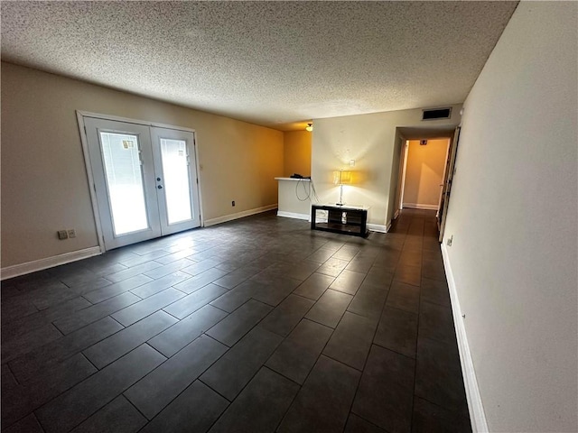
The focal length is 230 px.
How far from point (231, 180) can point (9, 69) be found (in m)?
3.71

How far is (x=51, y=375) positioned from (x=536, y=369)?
2588 mm

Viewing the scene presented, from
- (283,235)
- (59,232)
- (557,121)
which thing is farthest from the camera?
(283,235)

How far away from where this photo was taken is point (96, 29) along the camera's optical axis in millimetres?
1920

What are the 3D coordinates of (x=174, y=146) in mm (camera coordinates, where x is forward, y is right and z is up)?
(4473, -2234, 1368)

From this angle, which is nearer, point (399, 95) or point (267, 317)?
point (267, 317)

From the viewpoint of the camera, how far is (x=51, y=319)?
80.8 inches

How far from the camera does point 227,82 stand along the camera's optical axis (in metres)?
3.11

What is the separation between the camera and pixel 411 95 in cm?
348

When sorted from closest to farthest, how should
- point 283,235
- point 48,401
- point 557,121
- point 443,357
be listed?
point 557,121 → point 48,401 → point 443,357 → point 283,235

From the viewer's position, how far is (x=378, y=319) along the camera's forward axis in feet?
6.80

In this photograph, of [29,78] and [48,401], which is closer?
[48,401]

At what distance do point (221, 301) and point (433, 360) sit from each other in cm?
186

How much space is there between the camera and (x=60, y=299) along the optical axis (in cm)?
236

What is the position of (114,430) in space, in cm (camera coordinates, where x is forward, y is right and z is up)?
(119, -91, -112)

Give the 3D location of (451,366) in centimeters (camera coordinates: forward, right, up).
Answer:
(159, 113, -104)

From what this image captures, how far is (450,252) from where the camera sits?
309 cm

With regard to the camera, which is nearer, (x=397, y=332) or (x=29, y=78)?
(x=397, y=332)

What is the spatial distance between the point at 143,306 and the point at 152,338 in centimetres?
55

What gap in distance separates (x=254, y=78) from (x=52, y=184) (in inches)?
117

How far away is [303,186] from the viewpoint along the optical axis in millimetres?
5859

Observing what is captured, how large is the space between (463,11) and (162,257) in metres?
4.19

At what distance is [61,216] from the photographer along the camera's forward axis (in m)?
3.12
